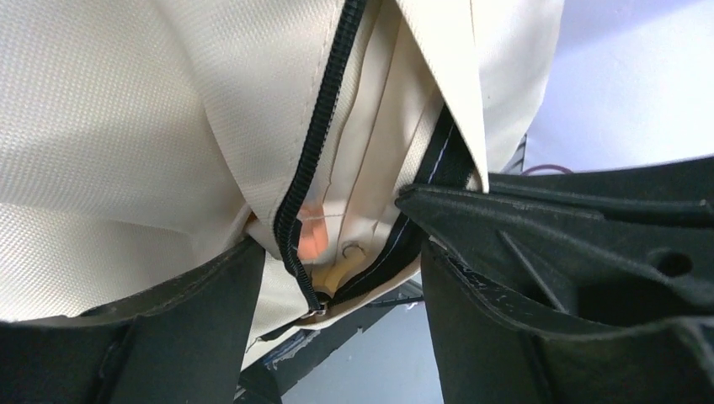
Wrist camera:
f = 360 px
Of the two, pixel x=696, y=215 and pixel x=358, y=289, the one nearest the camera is pixel x=696, y=215.
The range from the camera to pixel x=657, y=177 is 115 mm.
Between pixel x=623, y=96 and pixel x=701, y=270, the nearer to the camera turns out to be pixel x=701, y=270.
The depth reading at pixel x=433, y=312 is 124 mm.
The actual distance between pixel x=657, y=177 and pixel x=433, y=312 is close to 84 mm.
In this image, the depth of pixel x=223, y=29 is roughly 91 mm.
